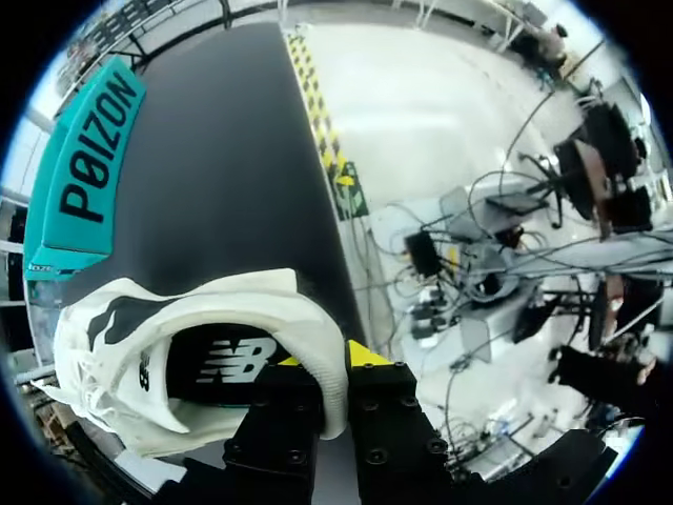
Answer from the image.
1. Tell me the distance from the viewpoint to the spot at pixel 400,114. Use a full sentence.
The camera is separated from the spot at pixel 400,114 by 111.5 centimetres.
2. camera to the spot at pixel 500,140 distance pls
Use a full sentence.
From the lens, the spot at pixel 500,140 is about 118.3 centimetres away.
3. What's the camera's distance to the spot at pixel 378,411? Use a full sentence.
The z-distance from the camera to the spot at pixel 378,411 is 6.6 centimetres.
4. What distance is the spot at pixel 364,101 from the camera at? Use a full sentence.
Seen from the camera, the spot at pixel 364,101 lies at a depth of 110.6 centimetres.
5. Along the optical axis, what's the offset from the spot at pixel 296,148 to the spot at pixel 420,205? Use a full sentence.
The extra depth of the spot at pixel 420,205 over the spot at pixel 296,148 is 68.9 centimetres.
6. Find the depth of the spot at pixel 162,278. Use a full sentence.
From where the picture was taken, the spot at pixel 162,278 is about 23.3 centimetres away.
